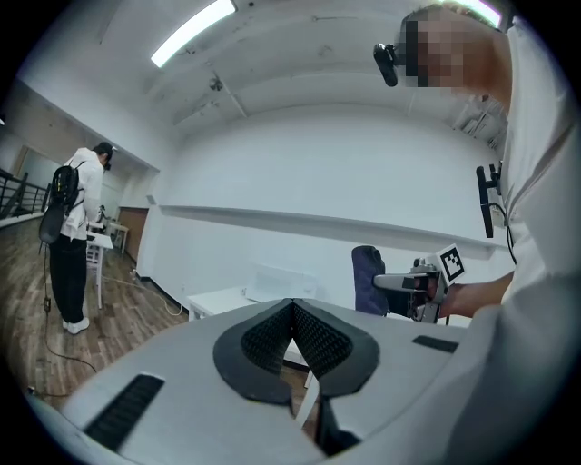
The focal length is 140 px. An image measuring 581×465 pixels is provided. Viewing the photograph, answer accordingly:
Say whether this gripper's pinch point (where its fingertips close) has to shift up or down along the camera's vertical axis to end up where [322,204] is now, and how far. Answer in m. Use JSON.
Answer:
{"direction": "up", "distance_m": 0.285}

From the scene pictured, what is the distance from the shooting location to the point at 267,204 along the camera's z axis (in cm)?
128.6

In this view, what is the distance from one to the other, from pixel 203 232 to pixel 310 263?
4.772ft

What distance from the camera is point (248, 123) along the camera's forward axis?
1.719 m

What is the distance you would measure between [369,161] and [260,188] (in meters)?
1.119

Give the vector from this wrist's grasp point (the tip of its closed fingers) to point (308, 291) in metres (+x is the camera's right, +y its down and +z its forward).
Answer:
(0.093, 0.308, 0.682)

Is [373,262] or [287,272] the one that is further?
[287,272]

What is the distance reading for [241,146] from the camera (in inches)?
63.36

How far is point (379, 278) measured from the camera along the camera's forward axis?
0.735ft

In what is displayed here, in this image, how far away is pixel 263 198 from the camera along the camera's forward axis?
1316 mm

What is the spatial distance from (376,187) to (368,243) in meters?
0.501

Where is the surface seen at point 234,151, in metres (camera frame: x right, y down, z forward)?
(-0.772, -1.098, 1.626)

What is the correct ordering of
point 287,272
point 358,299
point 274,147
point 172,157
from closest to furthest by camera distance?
point 358,299 → point 287,272 → point 274,147 → point 172,157

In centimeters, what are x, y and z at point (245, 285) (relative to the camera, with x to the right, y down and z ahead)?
(-47.9, 56.2, 133.5)

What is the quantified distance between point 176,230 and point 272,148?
195.3cm

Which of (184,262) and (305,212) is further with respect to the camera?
(184,262)

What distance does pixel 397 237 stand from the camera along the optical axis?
1054 millimetres

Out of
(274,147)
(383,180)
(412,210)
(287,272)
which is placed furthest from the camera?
(274,147)

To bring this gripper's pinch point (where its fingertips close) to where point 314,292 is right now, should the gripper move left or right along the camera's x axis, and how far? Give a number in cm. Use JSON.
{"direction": "right", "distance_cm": 13.1}

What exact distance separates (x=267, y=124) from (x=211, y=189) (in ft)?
3.796

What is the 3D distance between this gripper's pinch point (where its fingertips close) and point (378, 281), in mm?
194

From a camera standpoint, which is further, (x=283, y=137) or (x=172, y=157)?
(x=172, y=157)

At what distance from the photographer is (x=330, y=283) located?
112.7cm

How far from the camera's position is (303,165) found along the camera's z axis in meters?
1.283

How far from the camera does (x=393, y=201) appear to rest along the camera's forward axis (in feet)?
3.229

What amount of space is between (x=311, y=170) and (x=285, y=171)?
0.269 metres

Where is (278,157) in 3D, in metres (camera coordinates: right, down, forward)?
(-0.146, -0.819, 1.393)
